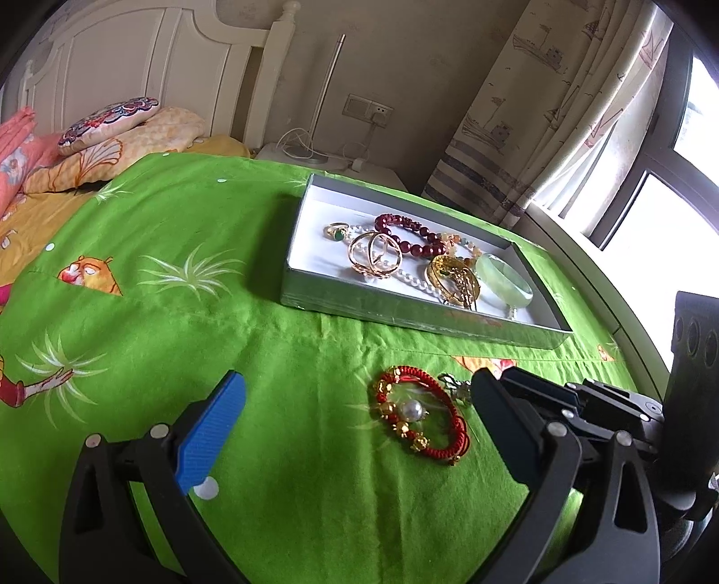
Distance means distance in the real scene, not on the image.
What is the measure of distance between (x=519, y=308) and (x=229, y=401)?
0.936 ft

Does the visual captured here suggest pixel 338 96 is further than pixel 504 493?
Yes

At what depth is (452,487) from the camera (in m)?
0.122

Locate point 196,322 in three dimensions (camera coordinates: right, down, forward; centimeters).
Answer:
(-9.7, 1.6, 14.6)

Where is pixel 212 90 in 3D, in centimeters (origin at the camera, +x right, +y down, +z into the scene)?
(-50.5, -71.1, 66.5)

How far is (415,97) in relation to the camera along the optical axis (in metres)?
0.829

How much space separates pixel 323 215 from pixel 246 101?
83.1cm

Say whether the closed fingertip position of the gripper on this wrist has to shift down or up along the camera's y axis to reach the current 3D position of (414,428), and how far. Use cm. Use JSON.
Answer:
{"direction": "down", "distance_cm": 4.2}

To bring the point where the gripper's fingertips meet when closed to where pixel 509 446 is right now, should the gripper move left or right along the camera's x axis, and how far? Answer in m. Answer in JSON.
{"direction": "right", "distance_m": 0.051}

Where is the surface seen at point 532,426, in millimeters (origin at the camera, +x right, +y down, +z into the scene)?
(55, 41, 68)

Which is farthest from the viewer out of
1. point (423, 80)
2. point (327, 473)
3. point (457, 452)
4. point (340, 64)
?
point (423, 80)

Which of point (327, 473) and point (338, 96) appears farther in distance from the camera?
point (338, 96)

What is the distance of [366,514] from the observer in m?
0.102

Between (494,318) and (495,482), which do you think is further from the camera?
(494,318)

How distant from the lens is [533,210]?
0.595 m

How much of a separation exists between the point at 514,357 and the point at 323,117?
3.226ft

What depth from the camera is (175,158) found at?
0.939 ft

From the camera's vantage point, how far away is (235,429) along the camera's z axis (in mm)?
114

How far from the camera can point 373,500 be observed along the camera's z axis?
4.28 inches

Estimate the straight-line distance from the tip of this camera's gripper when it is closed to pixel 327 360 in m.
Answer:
0.035

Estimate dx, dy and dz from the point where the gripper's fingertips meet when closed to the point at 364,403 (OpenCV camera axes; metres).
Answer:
(0.004, 0.026, 0.017)

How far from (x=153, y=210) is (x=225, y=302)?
5.61 inches

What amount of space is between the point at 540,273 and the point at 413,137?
80.5cm

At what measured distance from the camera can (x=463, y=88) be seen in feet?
2.603

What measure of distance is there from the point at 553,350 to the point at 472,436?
178 mm

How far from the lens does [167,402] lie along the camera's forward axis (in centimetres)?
10.8

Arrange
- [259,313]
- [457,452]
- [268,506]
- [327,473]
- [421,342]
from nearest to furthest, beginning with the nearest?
[268,506]
[327,473]
[457,452]
[259,313]
[421,342]
